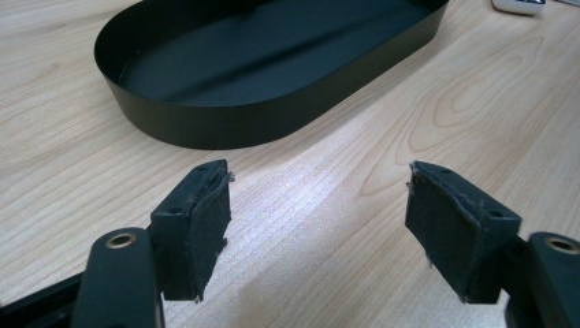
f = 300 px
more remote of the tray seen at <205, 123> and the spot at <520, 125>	The spot at <520, 125>
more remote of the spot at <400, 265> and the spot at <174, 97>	The spot at <174, 97>
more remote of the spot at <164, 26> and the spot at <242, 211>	The spot at <164, 26>
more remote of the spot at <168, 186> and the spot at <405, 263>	The spot at <168, 186>
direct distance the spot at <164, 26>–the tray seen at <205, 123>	129mm
